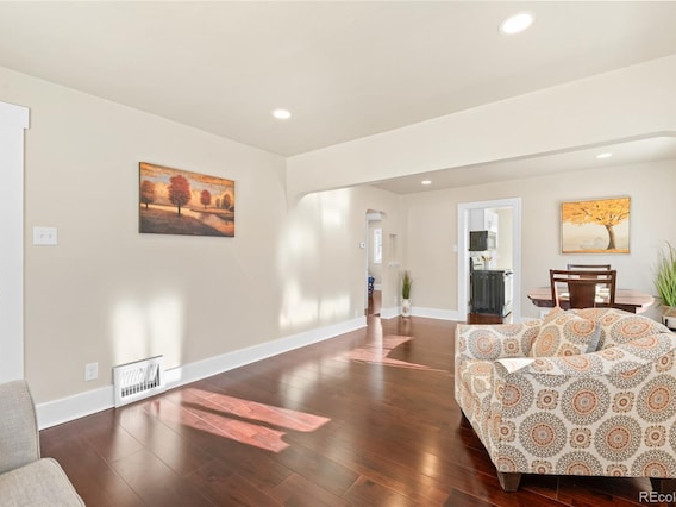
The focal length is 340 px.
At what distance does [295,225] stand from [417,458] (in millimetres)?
3015

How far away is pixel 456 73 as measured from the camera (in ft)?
7.36

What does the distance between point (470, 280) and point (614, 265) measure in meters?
2.28

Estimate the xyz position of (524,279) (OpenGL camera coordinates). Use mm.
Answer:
(3010, -414, -5444)

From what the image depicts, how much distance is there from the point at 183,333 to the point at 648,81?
4042mm

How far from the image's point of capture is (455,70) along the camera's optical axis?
7.26 ft

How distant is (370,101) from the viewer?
8.71 ft

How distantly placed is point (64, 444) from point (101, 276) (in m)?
1.17

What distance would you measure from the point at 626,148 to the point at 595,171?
111cm

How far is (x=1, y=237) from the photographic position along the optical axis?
220 centimetres

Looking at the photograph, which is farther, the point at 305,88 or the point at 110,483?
the point at 305,88

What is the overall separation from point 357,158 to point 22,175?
8.97ft

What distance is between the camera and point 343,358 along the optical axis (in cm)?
388

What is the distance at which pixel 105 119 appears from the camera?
2.66m

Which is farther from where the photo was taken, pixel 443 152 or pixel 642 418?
pixel 443 152

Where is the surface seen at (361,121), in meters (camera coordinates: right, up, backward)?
(0.21, 1.20, -3.07)

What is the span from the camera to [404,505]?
1.63m

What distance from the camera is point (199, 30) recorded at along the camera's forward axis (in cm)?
182

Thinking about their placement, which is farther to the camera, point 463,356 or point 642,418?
point 463,356

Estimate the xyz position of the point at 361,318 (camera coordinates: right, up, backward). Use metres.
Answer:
(0.38, -1.07, -5.54)

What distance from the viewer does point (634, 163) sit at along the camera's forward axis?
4.57 meters

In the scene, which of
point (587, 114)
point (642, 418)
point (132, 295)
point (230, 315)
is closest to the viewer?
point (642, 418)

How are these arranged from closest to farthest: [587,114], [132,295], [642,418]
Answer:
[642,418] → [587,114] → [132,295]
